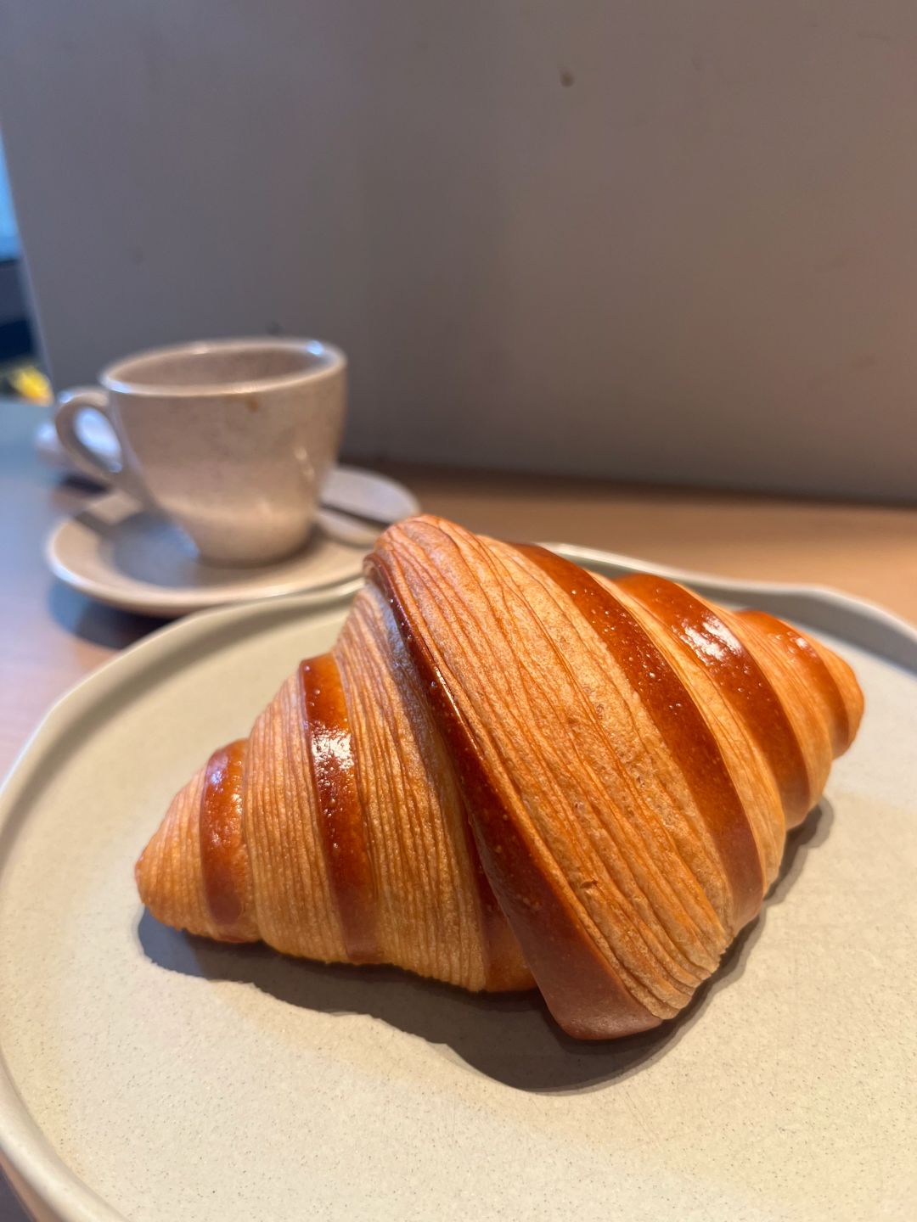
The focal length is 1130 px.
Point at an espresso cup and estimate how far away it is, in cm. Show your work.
Pixel: (220, 439)
Opposite edges: (54, 422), (335, 451)
Apparent size = sqrt((335 - 54)**2 + (451 - 422)**2) = 282 px
Physical size ~ 9.7 cm
Distance = focal length * physical size / apparent size = 1130 * 9.7 / 282 = 38.9 cm
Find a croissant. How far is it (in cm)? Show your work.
Pixel: (513, 781)
Opposite edges: (150, 840), (855, 727)
Apparent size = sqrt((855 - 150)**2 + (840 - 727)**2) = 714 px
Physical size ~ 15.7 cm
Distance = focal length * physical size / apparent size = 1130 * 15.7 / 714 = 24.8 cm
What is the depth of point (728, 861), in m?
0.242
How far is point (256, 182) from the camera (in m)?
0.475
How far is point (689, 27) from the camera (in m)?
0.391
